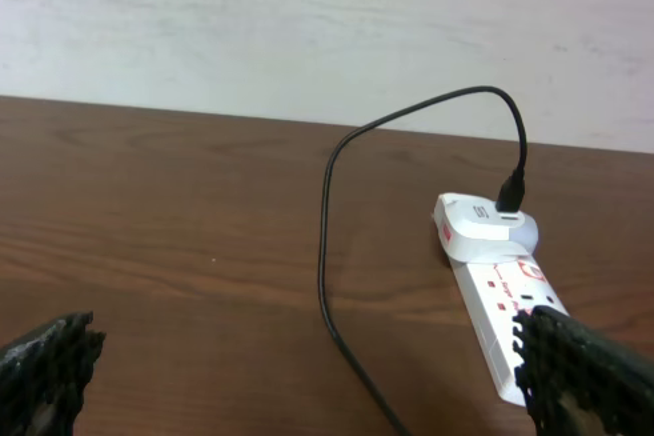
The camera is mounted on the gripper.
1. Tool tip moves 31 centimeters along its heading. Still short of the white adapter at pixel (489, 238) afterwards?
No
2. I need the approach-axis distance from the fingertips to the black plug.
That'd be 23.7 centimeters.
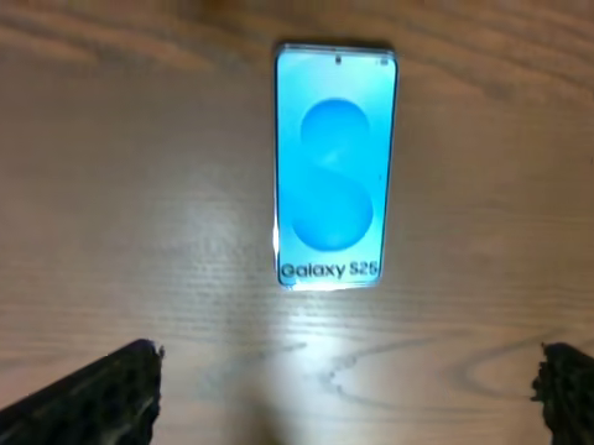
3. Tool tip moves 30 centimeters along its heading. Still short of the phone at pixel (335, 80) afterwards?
No
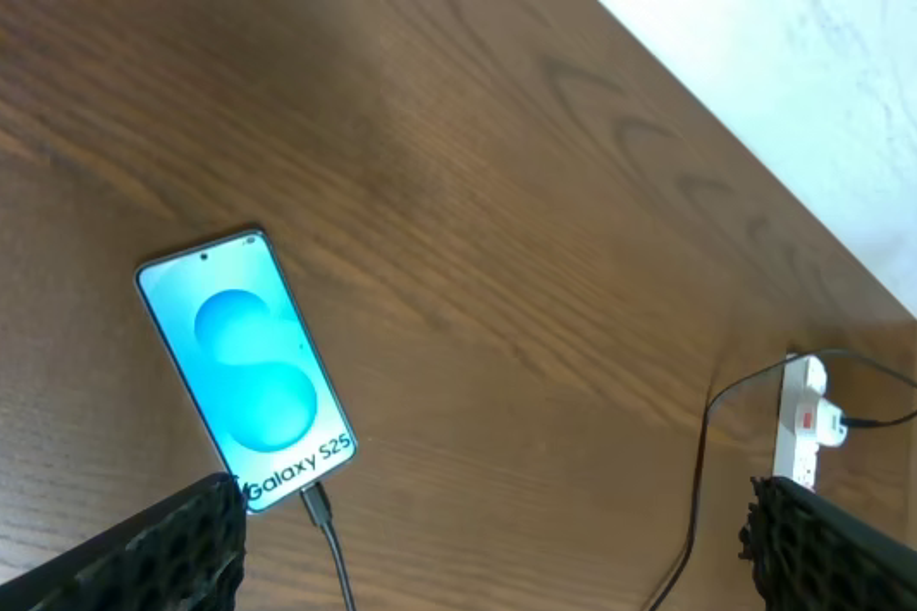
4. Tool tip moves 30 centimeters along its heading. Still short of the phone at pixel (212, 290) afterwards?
No
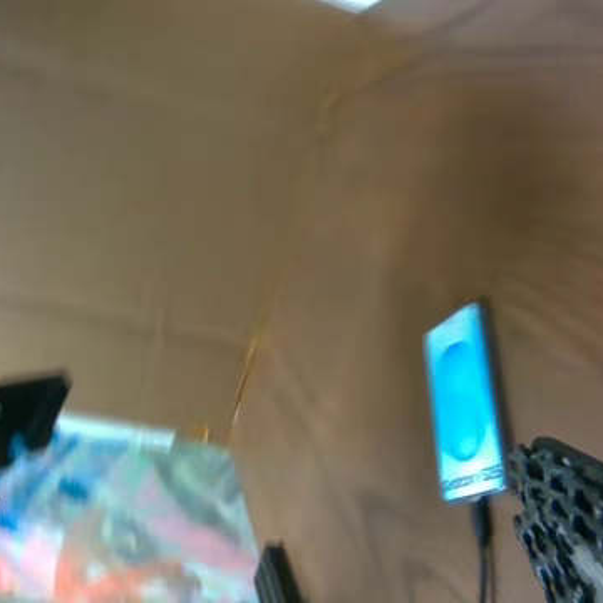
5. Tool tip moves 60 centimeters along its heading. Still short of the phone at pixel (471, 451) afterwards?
No
